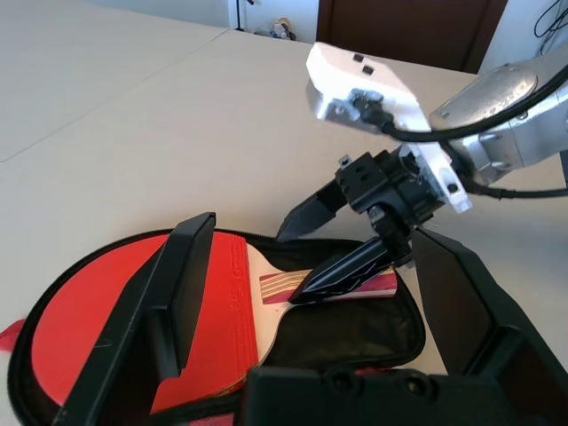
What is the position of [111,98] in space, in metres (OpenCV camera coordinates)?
(-0.251, -0.170, 0.505)

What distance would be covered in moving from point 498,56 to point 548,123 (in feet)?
7.073

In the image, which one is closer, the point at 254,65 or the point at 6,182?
the point at 6,182

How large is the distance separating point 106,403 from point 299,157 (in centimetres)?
36.9

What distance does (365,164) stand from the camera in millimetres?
246

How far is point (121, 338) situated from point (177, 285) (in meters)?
0.018

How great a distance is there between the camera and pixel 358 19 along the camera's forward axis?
186.8 centimetres

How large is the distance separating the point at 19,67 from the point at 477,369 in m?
0.738

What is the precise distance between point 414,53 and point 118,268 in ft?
6.754

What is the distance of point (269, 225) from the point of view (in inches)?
13.23

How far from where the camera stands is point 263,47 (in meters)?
0.665

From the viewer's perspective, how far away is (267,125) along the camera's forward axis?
459 millimetres

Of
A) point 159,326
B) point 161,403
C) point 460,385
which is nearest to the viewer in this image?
point 460,385

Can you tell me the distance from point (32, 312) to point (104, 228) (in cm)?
9.8

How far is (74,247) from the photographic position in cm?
30.5

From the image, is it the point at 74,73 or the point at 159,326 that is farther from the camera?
the point at 74,73

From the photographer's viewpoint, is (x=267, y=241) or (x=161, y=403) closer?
(x=161, y=403)

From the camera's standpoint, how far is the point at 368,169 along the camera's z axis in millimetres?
241

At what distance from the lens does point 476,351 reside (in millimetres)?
84

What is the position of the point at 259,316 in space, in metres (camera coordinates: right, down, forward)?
(-0.018, 0.073, 0.252)

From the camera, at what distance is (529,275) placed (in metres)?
0.312

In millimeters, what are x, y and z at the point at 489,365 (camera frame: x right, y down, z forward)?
(49, 36, 83)

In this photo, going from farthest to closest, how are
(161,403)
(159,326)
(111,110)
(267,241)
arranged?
1. (111,110)
2. (267,241)
3. (161,403)
4. (159,326)
